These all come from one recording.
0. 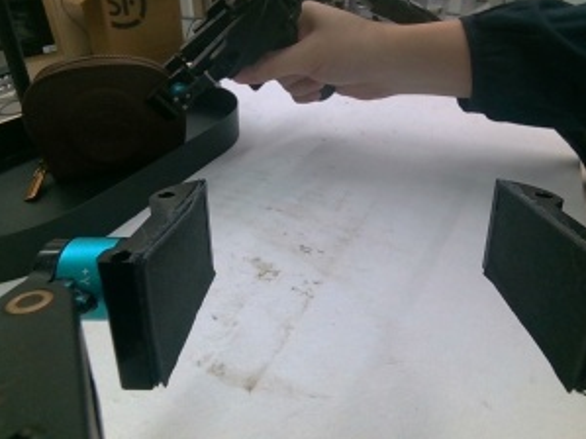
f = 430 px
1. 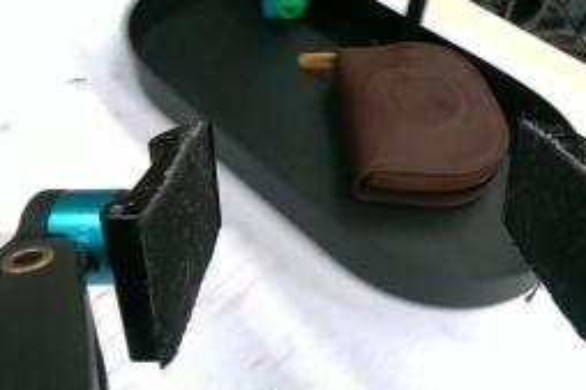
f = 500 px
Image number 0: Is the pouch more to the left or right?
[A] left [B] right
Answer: A
